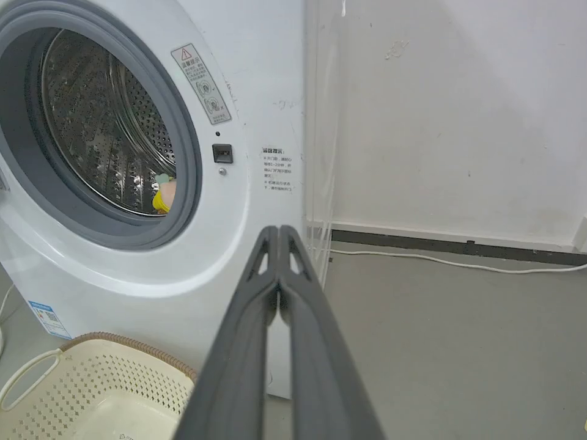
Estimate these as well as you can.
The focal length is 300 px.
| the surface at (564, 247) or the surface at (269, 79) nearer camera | surface at (269, 79) |
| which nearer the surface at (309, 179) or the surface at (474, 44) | surface at (309, 179) |
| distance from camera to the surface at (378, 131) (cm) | 79 |
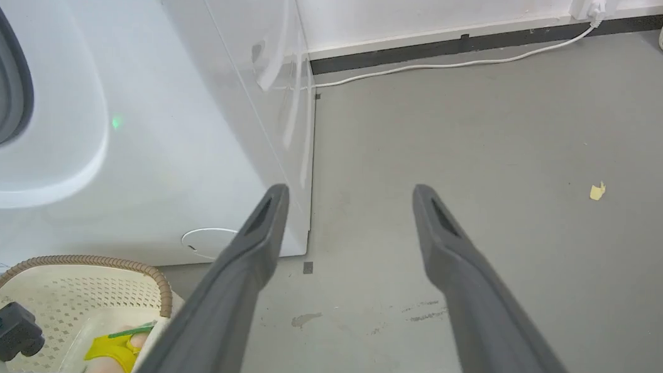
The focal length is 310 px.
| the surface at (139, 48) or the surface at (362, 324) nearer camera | surface at (139, 48) |
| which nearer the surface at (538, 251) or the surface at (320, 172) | surface at (538, 251) |
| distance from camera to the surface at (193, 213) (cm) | 39 |
